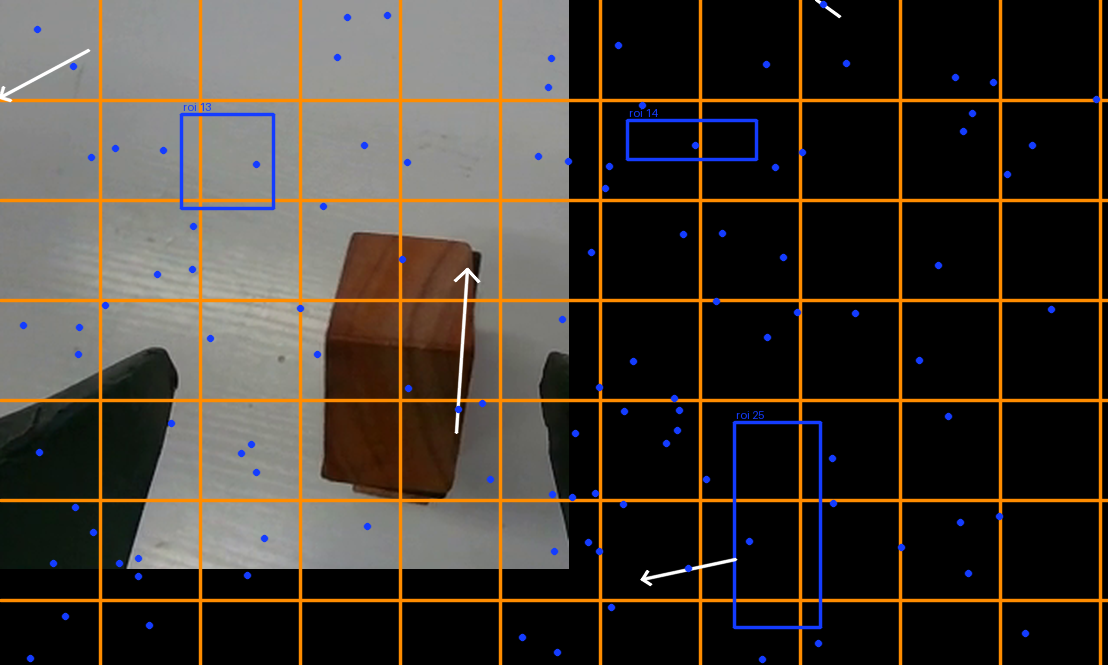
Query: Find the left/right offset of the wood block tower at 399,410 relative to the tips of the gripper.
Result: Right 1.0 centimetres.
